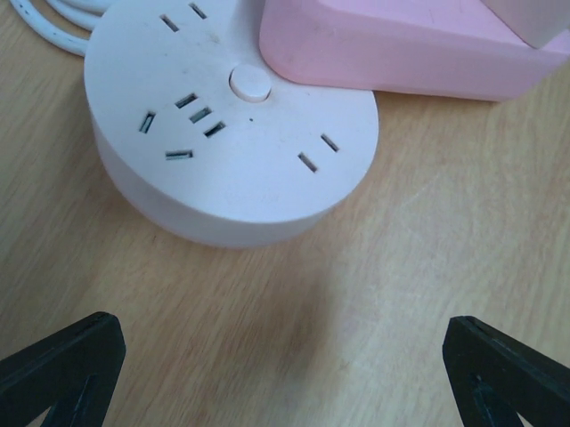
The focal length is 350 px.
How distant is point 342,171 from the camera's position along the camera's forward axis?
11.6cm

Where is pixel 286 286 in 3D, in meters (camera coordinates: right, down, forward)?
(0.002, 0.033, 0.150)

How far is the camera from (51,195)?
0.14 metres

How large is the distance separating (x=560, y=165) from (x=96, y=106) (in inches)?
8.16

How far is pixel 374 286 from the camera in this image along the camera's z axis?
0.505ft

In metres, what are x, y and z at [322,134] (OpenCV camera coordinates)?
(0.014, -0.026, 0.120)

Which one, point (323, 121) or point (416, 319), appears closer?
point (323, 121)

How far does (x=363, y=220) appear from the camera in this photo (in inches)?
6.22

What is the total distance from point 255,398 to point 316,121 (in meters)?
0.11

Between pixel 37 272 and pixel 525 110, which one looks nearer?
pixel 37 272

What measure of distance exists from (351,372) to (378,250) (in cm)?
5.4

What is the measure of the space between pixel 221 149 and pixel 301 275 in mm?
71

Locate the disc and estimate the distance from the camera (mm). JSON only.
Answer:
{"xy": [232, 133], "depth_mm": 108}

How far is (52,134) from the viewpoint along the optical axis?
0.15 meters

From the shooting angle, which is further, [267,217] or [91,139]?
[91,139]

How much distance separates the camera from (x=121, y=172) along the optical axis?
0.331ft

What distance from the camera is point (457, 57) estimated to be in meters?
0.13

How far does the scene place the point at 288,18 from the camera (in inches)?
4.11
